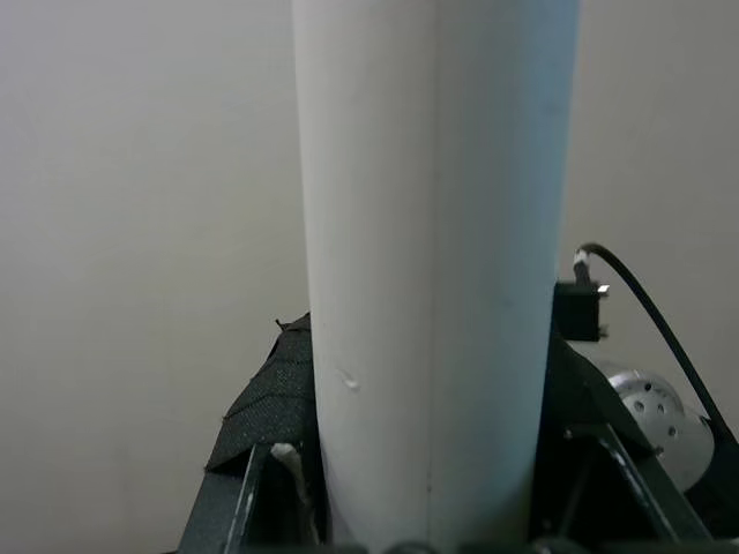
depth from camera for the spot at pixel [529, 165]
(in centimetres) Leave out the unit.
6.2
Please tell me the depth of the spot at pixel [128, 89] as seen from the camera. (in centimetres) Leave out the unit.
39.0
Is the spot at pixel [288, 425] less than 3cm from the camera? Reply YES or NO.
NO
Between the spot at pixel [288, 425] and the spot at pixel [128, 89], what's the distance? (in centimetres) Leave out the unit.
41.9
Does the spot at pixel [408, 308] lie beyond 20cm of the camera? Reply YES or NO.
NO
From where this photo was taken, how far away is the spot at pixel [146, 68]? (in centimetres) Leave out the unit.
38.9
